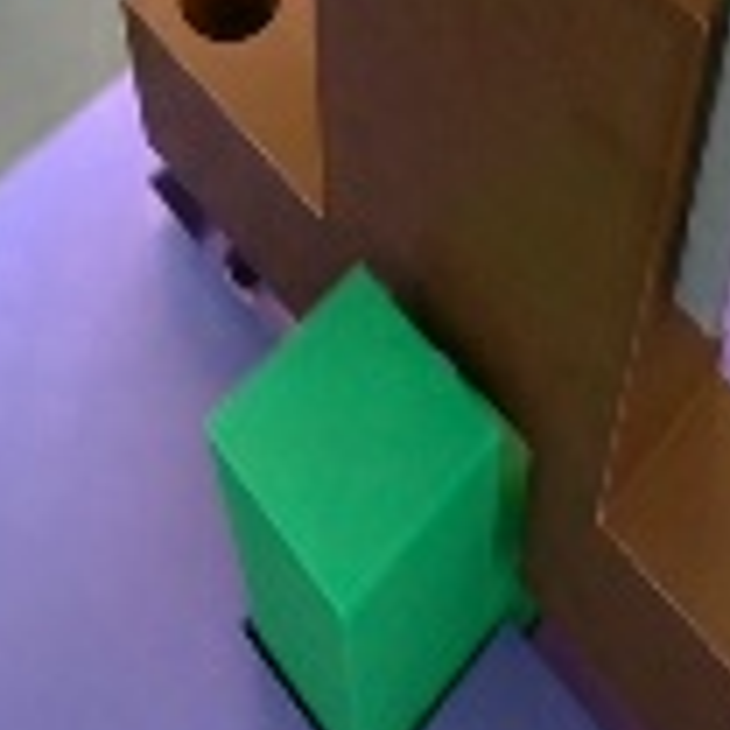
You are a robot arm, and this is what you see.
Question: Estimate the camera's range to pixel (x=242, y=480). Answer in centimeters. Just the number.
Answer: 15.4

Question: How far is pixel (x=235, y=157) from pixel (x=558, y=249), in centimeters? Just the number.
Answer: 8.7

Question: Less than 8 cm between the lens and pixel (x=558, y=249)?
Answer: no

